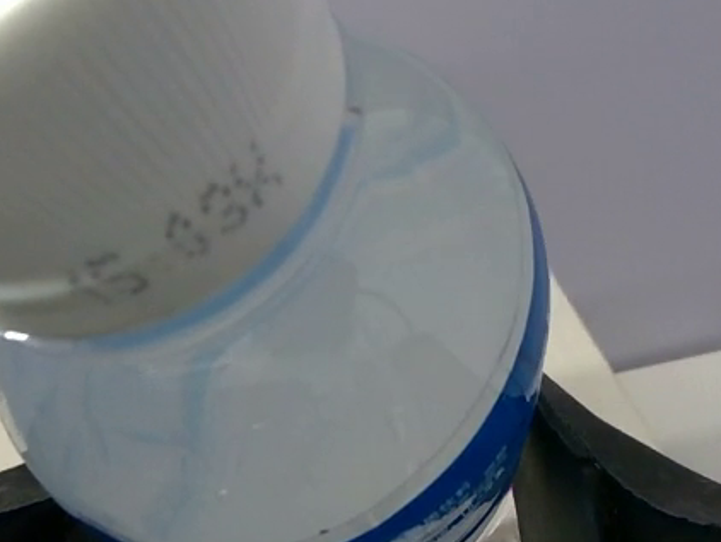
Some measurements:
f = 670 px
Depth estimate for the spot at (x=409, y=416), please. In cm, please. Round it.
8 centimetres from the camera.

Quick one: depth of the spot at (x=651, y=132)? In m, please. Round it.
Roughly 0.56 metres from the viewpoint.

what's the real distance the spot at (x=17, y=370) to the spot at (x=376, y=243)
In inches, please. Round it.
Close to 2 inches.

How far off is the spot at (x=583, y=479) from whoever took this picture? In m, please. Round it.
It's about 0.08 metres away.

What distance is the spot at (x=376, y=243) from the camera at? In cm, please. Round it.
Around 8 centimetres.

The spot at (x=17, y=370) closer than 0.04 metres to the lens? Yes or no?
No

